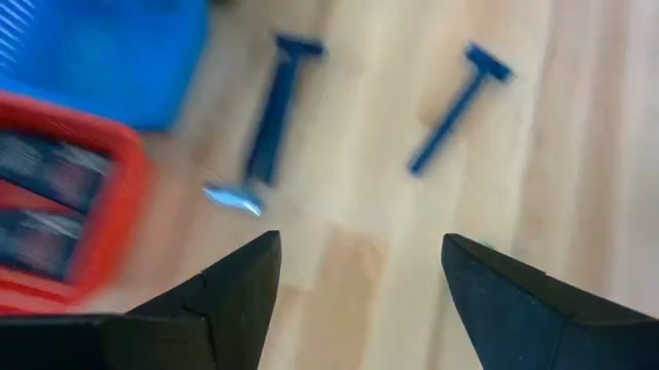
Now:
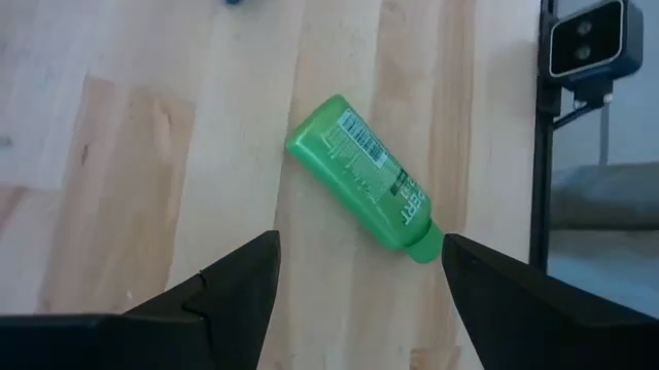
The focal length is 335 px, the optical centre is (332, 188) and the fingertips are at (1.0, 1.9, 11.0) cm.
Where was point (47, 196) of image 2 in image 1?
[305, 296]
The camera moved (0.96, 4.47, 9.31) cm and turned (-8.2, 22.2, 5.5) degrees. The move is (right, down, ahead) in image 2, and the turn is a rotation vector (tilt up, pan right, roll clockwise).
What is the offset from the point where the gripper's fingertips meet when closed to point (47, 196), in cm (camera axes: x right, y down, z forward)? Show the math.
Same point in image 1: (305, 296)
Lens distortion: small
Corrected for the turn = (305, 296) rotated by (8.2, -22.2, -5.5) degrees = (176, 262)
Parallax in x = 176 - 47 = 129 px
Pixels from centre = 176 - 332 = -156 px
Depth = (focal length · move right - pixels from centre · move ahead) / parallax = (335 · 0.96 - (-156) · 9.31) / 129 = (321.6 - (-1452.36)) / 129 = 1773.96 / 129 = 13.8 cm
Right of the camera ≈ -11.9 cm
Down from the camera ≈ 0.4 cm
From the fingertips = (right, down, depth) - fingertips = (-11.9, 0.4, 13.8) - (1.0, 1.9, 11.0) = (-12.9, -1.5, 2.8) cm
Would closing now pinch that exact spot? no
